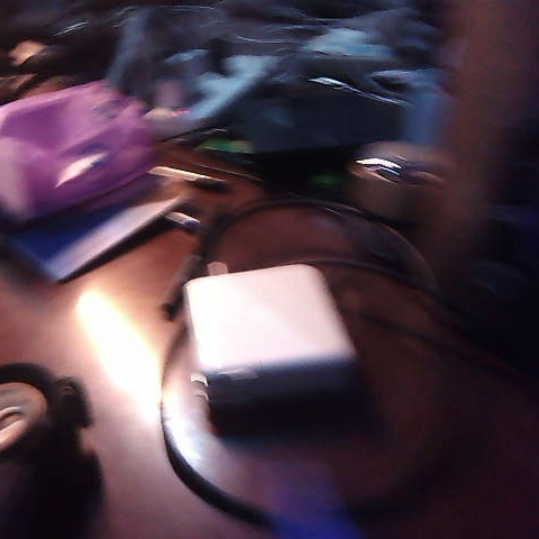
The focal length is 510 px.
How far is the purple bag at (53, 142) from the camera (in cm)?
43.4
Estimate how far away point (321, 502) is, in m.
0.225
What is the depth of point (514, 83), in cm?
22.8
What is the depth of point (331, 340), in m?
0.266
